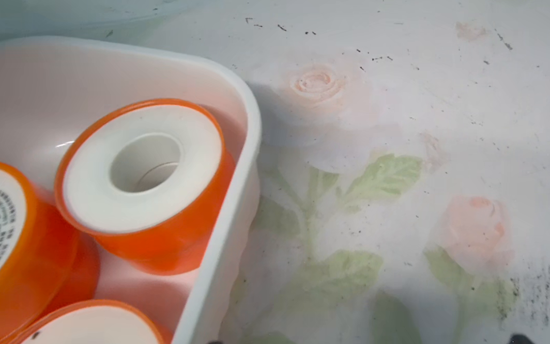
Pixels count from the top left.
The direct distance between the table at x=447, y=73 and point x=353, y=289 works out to eighteen centimetres.
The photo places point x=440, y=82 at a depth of twenty-five centimetres.
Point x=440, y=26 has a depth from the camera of twenty-nine centimetres.
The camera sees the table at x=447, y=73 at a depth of twenty-six centimetres.
